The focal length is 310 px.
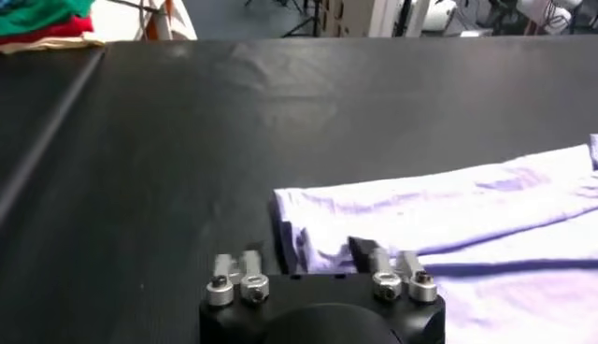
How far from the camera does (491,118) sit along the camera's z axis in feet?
1.425

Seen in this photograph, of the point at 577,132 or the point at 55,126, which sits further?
the point at 577,132

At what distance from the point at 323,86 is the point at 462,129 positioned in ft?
0.666

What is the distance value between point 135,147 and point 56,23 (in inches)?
12.74

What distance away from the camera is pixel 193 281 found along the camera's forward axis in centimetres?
24.7

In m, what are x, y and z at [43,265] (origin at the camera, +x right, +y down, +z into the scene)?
(-0.210, 0.076, 0.249)

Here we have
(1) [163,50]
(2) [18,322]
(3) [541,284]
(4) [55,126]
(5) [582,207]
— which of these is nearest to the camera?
(2) [18,322]

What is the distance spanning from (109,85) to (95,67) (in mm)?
62

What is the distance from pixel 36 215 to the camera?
282 millimetres

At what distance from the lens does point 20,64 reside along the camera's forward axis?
46.3cm

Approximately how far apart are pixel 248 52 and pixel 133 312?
0.433m

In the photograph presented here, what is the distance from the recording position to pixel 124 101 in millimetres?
413

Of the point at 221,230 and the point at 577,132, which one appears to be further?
the point at 577,132

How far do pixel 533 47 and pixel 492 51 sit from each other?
0.111 metres

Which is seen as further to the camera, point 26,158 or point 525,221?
point 26,158

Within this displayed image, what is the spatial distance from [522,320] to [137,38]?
73.6 centimetres

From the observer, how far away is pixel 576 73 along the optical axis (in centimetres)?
55.2

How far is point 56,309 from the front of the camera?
22.6 centimetres

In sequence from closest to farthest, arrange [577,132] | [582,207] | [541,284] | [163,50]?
1. [541,284]
2. [582,207]
3. [577,132]
4. [163,50]

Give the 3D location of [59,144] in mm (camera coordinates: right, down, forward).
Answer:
(-275, -33, 349)

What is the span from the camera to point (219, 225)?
0.937ft

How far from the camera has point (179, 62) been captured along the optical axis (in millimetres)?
492

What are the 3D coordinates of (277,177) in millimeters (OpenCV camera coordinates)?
(-23, 5, 332)
